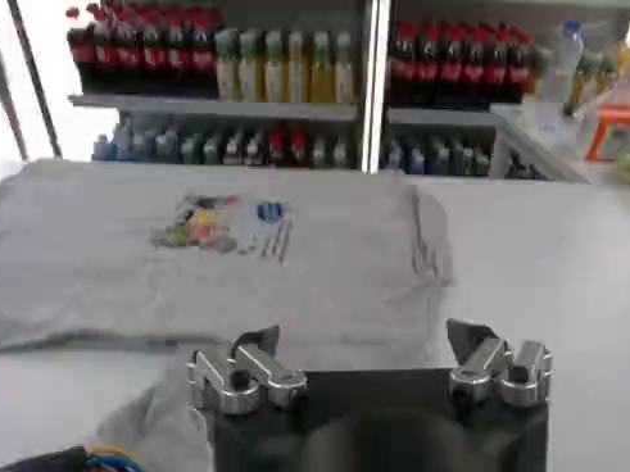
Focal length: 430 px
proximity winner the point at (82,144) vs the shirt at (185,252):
The shirt at (185,252)
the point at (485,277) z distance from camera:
41.8 centimeters
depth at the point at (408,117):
130.3 centimeters
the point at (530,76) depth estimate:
125.8 centimeters
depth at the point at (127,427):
27.5 centimeters
